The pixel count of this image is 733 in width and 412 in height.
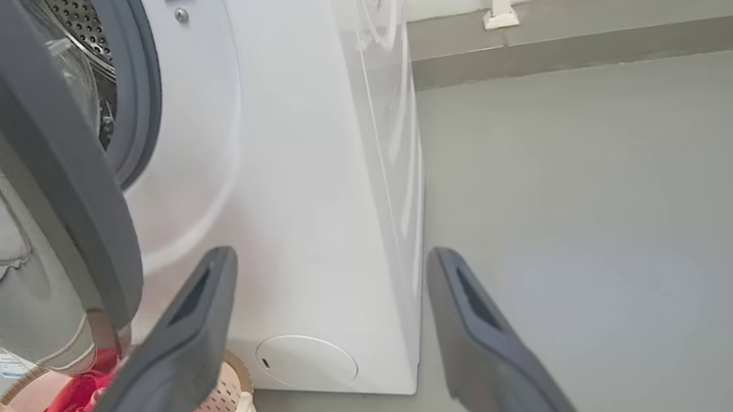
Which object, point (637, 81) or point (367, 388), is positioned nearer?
point (367, 388)

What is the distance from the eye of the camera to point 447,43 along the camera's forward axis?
103.2 centimetres

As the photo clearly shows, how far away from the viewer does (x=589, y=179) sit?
74.8 centimetres

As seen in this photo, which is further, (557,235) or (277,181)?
(557,235)

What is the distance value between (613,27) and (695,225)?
50.4 centimetres

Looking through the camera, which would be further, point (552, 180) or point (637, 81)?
point (637, 81)

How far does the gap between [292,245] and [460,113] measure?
680mm

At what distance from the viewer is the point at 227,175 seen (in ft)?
1.11

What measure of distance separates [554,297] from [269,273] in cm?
36.4

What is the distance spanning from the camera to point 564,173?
76.6 centimetres

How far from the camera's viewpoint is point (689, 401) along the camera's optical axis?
469 millimetres

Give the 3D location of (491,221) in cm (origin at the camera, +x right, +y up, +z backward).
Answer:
(18.0, -2.3, -71.1)

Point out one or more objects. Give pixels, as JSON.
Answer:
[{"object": "washing machine door", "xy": [12, 107]}]

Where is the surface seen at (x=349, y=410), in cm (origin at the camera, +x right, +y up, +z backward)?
(-1.8, -21.8, -51.4)

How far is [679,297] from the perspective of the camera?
559 mm

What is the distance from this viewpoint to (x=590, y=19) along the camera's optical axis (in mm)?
1014

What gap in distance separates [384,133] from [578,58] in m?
0.79

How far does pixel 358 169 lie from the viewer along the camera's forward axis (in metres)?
0.32
